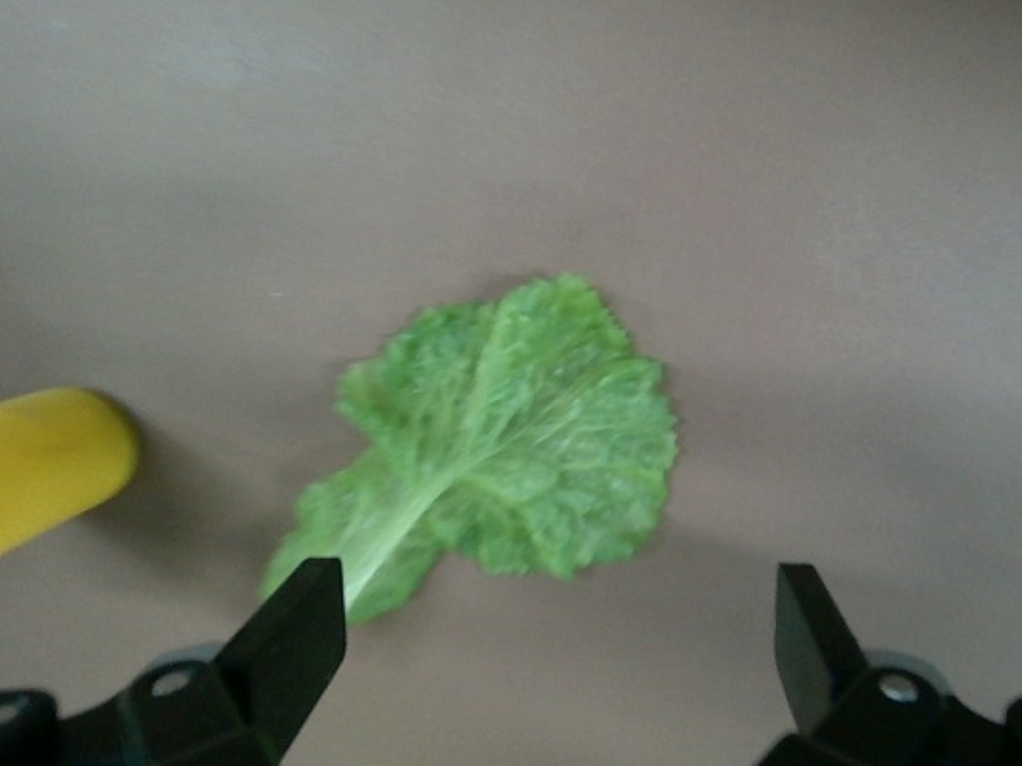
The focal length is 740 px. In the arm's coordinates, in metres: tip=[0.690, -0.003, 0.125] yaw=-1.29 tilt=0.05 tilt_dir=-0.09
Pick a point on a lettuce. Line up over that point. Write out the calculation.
Lettuce: pixel (515, 418)
Going straight down, the gripper lands at: (578, 450)
Error right in the picture ≈ -0.023 m
Error up in the picture ≈ 0.014 m
Picture right, in the arm's axes = (cos(yaw), sin(yaw)) = (cos(-1.29), sin(-1.29)) = (0.277, -0.961)
Picture up, in the arm's axes = (-sin(yaw), cos(yaw)) = (0.961, 0.277)
Move = error right × picture right + error up × picture up = -0.023 × (0.277, -0.961) + 0.014 × (0.961, 0.277) = (0.007, 0.026) m
Goal = tip + move = (0.690, -0.003) + (0.007, 0.026) = (0.697, 0.023) m
Distance to move = √(0.007² + 0.026²) = 0.027 m
Lined up before moving (within 0.02 m)? 0.027 ≥ 0.02, so no
